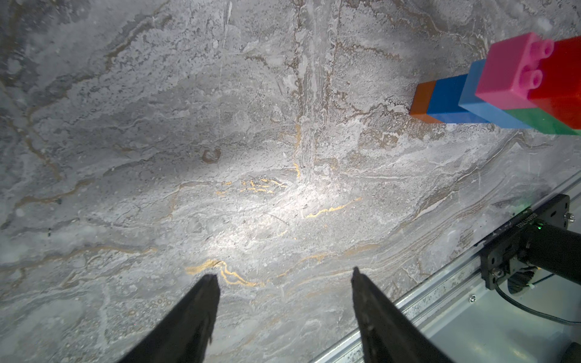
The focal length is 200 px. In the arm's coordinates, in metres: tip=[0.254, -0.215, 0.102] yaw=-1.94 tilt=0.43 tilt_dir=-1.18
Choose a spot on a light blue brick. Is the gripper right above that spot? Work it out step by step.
Light blue brick: at (484, 109)
Where the gripper would land: (253, 214)
Error right in the image ≈ 0.162 m
Error up in the image ≈ 0.083 m
Image right, in the arm's axes = (cos(yaw), sin(yaw)) = (cos(-1.94), sin(-1.94)) = (-0.361, -0.933)
Image up, in the arm's axes = (-sin(yaw), cos(yaw)) = (0.933, -0.361)
Move = error right × image right + error up × image up = 0.162 × (-0.361, -0.933) + 0.083 × (0.933, -0.361) = (0.019, -0.181) m
Goal = tip + move = (0.254, -0.215) + (0.019, -0.181) = (0.273, -0.396) m
Length of the move = √(0.019² + (-0.181)²) = 0.182 m
Lined up (within 0.02 m)? 0.182 ≥ 0.02, so no
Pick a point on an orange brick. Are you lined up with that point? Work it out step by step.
Orange brick: at (422, 100)
Where the gripper would land: (253, 214)
Error right in the image ≈ 0.170 m
Error up in the image ≈ 0.097 m
Image right, in the arm's axes = (cos(yaw), sin(yaw)) = (cos(-1.94), sin(-1.94)) = (-0.361, -0.933)
Image up, in the arm's axes = (-sin(yaw), cos(yaw)) = (0.933, -0.361)
Move = error right × image right + error up × image up = 0.170 × (-0.361, -0.933) + 0.097 × (0.933, -0.361) = (0.029, -0.194) m
Goal = tip + move = (0.254, -0.215) + (0.029, -0.194) = (0.283, -0.409) m
Length of the move = √(0.029² + (-0.194)²) = 0.196 m
Lined up (within 0.02 m)? 0.196 ≥ 0.02, so no
